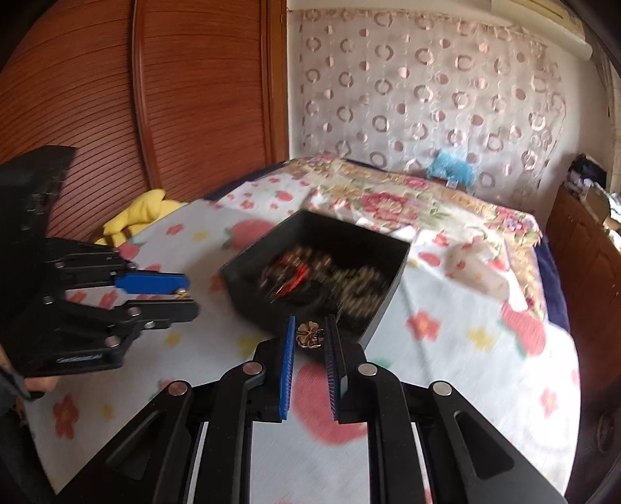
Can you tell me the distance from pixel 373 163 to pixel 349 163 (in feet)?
2.35

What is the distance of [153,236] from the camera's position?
1.134ft

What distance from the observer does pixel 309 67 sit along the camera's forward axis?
1.69m

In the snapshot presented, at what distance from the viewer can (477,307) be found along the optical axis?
0.22 meters

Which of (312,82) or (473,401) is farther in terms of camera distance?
(312,82)

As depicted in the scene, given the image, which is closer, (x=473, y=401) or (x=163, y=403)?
(x=163, y=403)

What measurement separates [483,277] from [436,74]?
162.5cm

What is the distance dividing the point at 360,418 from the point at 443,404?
0.03 m

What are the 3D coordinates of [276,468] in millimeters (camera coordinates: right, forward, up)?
(-23, 113, -145)

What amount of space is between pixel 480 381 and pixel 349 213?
756mm

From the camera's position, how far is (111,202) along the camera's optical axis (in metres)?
0.65

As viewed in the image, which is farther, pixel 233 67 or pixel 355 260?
pixel 233 67

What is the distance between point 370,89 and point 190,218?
6.109 feet

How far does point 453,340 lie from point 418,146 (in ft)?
6.20

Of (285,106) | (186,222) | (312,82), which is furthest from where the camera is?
(285,106)

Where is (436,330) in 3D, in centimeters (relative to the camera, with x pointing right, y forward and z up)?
(12.0, 20.0, -7.3)

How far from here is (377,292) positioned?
219 millimetres

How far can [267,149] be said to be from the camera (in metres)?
1.27

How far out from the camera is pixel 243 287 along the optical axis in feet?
0.58

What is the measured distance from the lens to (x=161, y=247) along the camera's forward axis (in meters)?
0.32

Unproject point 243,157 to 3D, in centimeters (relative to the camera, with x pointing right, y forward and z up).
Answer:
(-34.3, 114.4, 48.6)

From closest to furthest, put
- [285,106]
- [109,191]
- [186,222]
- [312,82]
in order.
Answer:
[186,222]
[109,191]
[312,82]
[285,106]

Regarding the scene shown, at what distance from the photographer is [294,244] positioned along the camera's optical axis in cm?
26.9
